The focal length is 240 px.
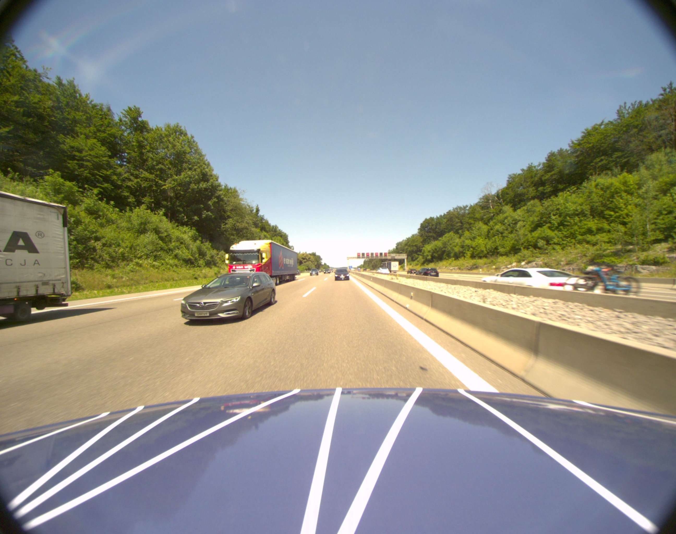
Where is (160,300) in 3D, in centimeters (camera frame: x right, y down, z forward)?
(-1079, 184, 1435)

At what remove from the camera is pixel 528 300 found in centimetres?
624

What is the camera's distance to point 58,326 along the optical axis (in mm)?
7708

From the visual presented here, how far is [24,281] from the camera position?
7.49m

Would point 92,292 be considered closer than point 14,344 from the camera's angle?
No

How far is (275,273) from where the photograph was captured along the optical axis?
843 inches

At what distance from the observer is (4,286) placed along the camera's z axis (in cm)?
701

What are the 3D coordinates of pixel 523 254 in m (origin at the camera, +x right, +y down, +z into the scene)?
(31.15, -2.50, 40.13)

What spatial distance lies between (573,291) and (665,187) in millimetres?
37785

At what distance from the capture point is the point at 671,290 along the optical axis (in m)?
5.48

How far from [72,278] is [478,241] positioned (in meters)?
66.9

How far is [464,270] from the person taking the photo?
56.2 meters

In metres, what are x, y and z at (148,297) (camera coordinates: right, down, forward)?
(-13.00, 1.87, 16.18)

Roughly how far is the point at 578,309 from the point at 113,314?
1521 centimetres

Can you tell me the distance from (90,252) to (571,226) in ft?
195

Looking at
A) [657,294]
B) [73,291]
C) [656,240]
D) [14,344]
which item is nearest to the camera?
[657,294]

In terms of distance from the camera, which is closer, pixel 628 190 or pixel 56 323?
pixel 56 323

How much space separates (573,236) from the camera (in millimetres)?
34976

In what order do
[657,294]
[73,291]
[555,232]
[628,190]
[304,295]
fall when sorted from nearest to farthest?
1. [657,294]
2. [73,291]
3. [304,295]
4. [628,190]
5. [555,232]

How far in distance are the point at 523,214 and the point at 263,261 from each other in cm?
5345

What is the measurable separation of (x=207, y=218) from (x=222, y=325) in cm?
4704

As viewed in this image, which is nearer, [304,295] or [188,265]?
[304,295]

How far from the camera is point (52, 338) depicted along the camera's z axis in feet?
21.1
